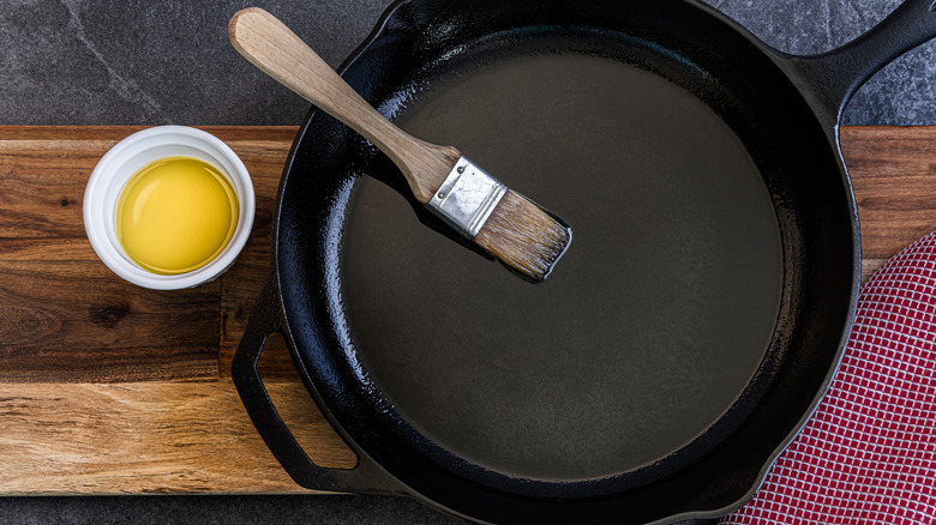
In the real world, how wide is the yellow oil at [175, 215] in centimetres? Leave out the unit.
=> 6.7
Judging by the image, how wide do you think the white ceramic bowl is in centimetres? Leave out the unit.
=> 8.8
Estimate the physical length of the skillet handle at [276, 426] from the picture. In centimetres, please. Leave out the unit.
=> 9.5
how far away is the white ceramic bowl from the camera in this shot
In centimetres, please. Leave out the unit.
=> 52.4
How long do you think the pastry brush is in centimetres? Leave out the unit.
=> 21.7
